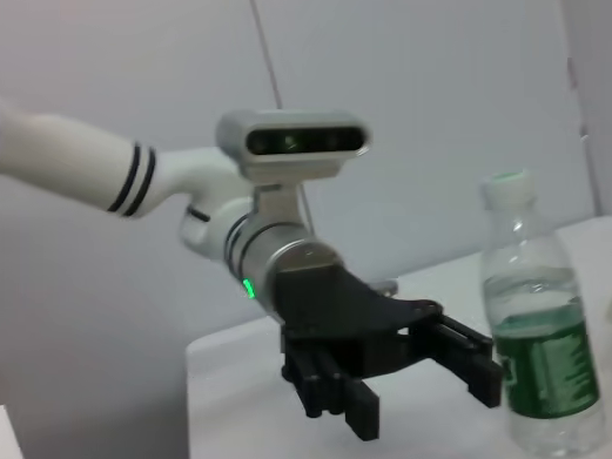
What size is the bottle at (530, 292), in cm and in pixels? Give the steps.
Real size ~ 17.5 cm
Edge pixels: (507, 174), (564, 456)
Size in pixels = sqrt((564 - 507)**2 + (456 - 174)**2) = 288 px
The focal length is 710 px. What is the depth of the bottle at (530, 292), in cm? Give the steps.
Distance from the camera = focal length * real size / size in pixels = 710 * 17.5 / 288 = 43.1 cm
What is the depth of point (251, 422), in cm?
59.3
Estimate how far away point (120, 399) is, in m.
0.84
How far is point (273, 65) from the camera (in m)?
0.85
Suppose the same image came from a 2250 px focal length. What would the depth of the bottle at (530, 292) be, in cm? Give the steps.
Distance from the camera = focal length * real size / size in pixels = 2250 * 17.5 / 288 = 136.7 cm
